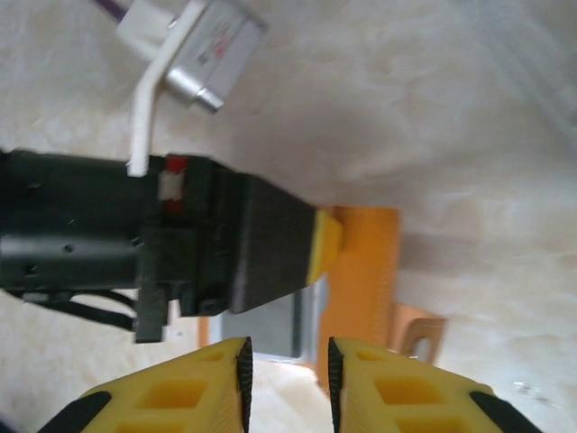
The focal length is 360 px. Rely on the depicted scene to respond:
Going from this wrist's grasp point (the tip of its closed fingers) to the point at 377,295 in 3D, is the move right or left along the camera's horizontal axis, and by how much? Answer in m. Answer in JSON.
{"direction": "right", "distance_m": 0.040}

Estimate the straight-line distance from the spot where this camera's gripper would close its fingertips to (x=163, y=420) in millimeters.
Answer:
42

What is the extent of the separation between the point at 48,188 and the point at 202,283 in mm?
66

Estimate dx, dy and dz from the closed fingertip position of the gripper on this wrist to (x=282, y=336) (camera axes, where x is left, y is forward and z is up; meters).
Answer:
(0.004, 0.128, -0.037)

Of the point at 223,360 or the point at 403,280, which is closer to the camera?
the point at 223,360

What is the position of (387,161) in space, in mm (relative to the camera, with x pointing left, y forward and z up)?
(-56, 201, 33)

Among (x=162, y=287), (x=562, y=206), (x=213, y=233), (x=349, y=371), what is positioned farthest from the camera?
(x=562, y=206)

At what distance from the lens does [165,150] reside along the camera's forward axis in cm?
27.8

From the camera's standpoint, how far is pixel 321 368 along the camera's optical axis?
8.02 inches

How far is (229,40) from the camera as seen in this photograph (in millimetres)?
131

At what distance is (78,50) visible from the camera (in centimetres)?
32.4

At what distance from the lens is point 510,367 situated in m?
0.176

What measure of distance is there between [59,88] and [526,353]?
42.5 cm

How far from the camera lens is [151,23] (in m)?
0.142

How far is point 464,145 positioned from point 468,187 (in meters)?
0.022

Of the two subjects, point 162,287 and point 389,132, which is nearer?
point 162,287

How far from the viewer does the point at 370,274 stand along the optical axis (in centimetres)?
16.9

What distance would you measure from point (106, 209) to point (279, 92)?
0.468ft

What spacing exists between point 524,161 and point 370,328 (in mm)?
110

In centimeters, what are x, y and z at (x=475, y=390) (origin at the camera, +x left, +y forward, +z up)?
(-3.4, 6.3, -3.1)

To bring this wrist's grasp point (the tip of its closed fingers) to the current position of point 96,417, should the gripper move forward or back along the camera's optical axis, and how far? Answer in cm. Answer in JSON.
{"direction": "back", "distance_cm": 3.7}

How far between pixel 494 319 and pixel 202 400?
16.9 centimetres

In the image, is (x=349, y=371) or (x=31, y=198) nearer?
(x=349, y=371)

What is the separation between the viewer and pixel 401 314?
0.162 meters

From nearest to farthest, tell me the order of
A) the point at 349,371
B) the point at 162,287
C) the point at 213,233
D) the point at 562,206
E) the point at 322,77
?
the point at 349,371, the point at 162,287, the point at 213,233, the point at 562,206, the point at 322,77

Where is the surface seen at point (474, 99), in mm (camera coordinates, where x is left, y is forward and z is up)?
(-95, 180, 62)

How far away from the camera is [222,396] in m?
0.064
